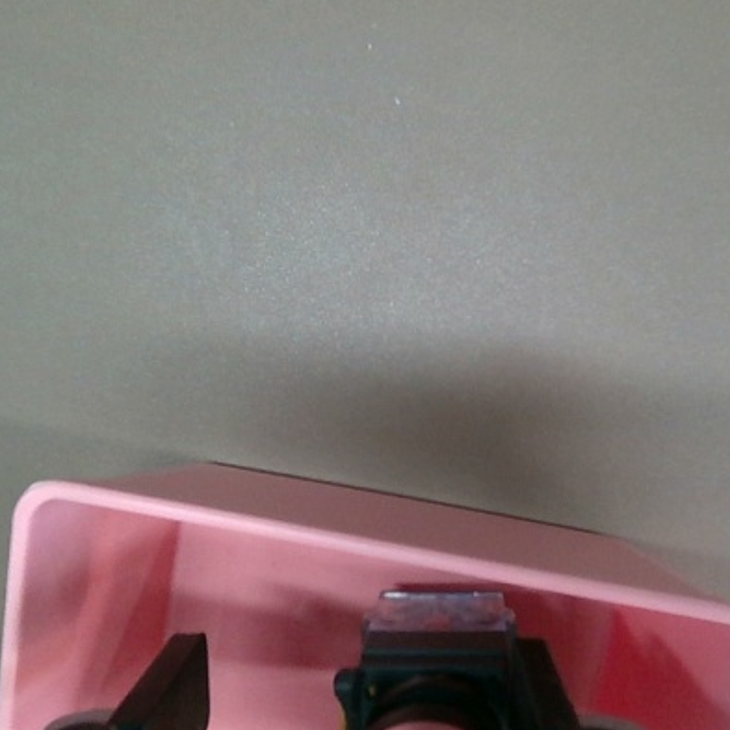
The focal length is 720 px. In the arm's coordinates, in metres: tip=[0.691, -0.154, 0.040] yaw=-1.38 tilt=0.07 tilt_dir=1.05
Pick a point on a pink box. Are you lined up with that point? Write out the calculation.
Pink box: pixel (268, 563)
Where the gripper would land: (364, 671)
Gap right in the image: about -0.032 m
Gap up in the image: about 0.012 m
Image right, in the arm's axes = (cos(yaw), sin(yaw)) = (cos(-1.38), sin(-1.38)) = (0.190, -0.982)
Image up, in the arm's axes = (-sin(yaw), cos(yaw)) = (0.982, 0.190)
Move = gap right * image right + gap up * image up = -0.032 * (0.190, -0.982) + 0.012 * (0.982, 0.190) = (0.006, 0.034) m
Target = tip + move = (0.691, -0.154) + (0.006, 0.034) = (0.697, -0.120) m
Length of the move = sqrt(0.006^2 + 0.034^2) = 0.035 m
Lined up (within 0.02 m)? 0.035 >= 0.02, so no
